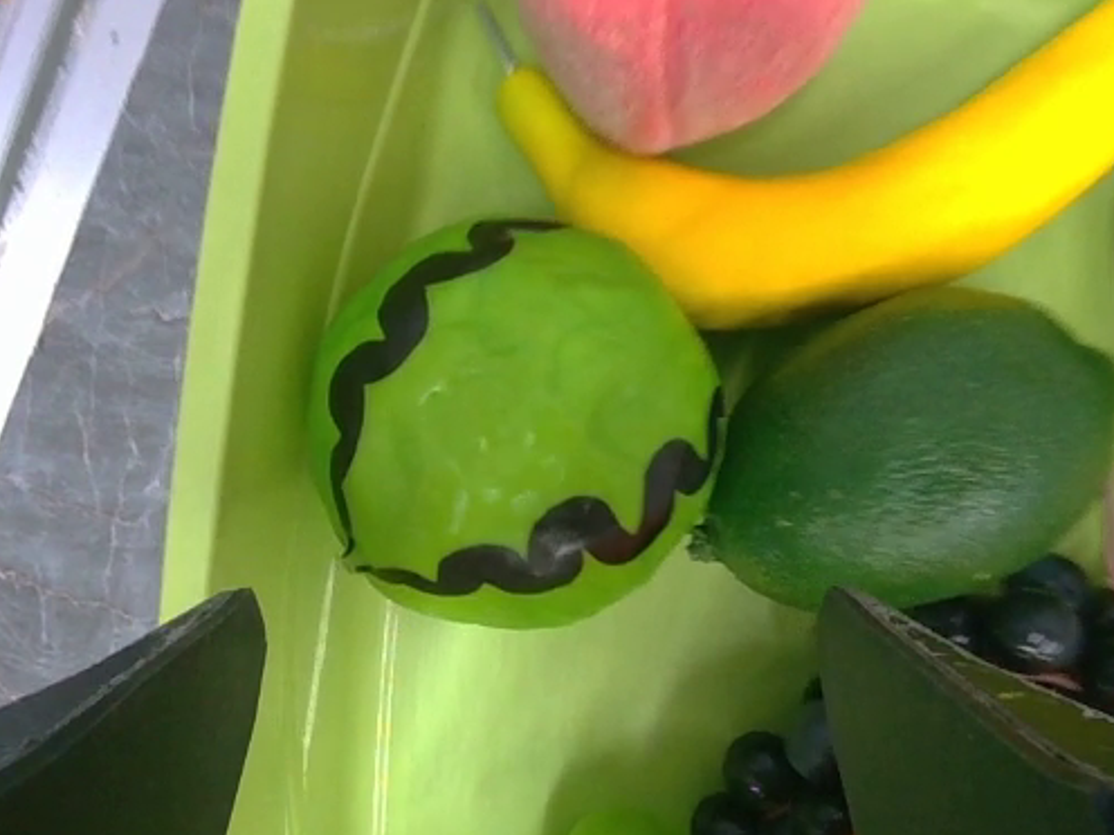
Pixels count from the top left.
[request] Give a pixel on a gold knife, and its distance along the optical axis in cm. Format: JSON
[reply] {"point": null, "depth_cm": null}
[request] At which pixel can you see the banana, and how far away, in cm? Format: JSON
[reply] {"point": [888, 164], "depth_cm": 20.1}
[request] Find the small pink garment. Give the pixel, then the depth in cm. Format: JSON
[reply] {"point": null, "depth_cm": null}
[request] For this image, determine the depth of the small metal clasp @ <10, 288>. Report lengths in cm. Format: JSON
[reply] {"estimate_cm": null}
